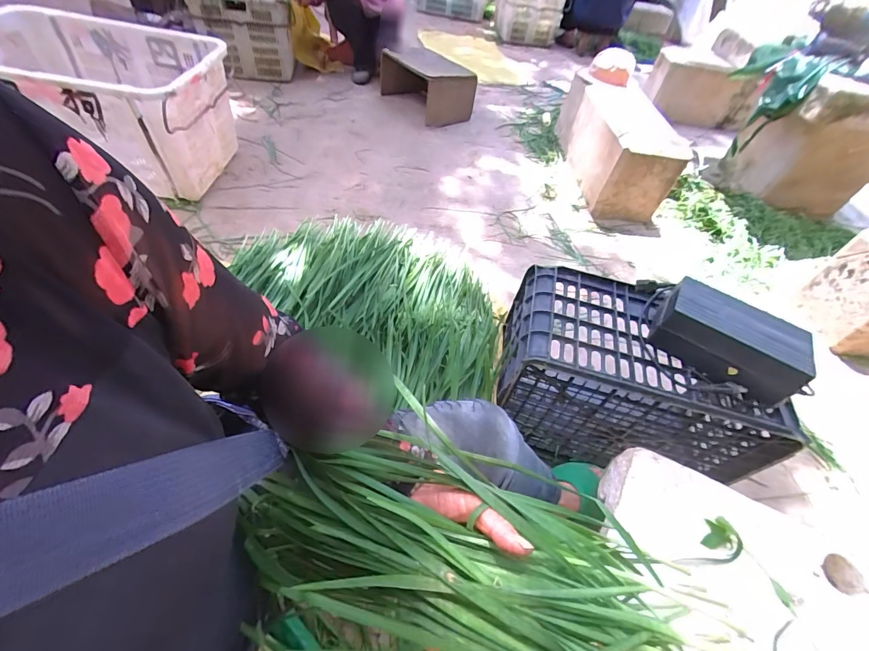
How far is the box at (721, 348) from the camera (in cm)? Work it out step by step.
Edge pixels: (659, 307), (813, 379)
Real size ≈ 28.4 cm
Apparent size = √((813 − 659)² + (379 − 307)²) = 170 px
Focal length ≈ 380 px
Distance from the camera = focal length × real size / apparent size = 380 × 28.4 / 170 = 63.5 cm
